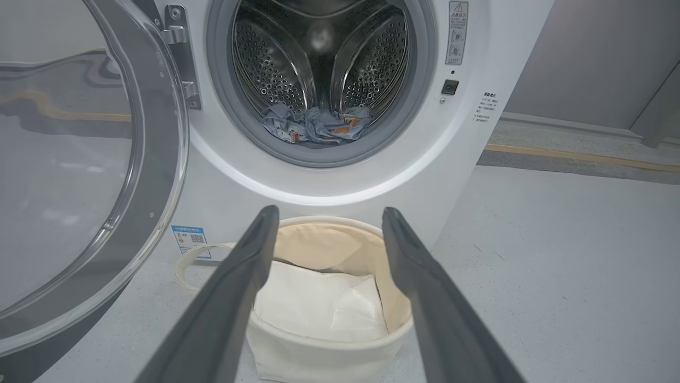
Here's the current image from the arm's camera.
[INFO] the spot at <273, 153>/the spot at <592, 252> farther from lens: The spot at <592, 252>
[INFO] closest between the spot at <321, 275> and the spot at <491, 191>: The spot at <321, 275>
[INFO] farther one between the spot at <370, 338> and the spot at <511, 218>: The spot at <511, 218>
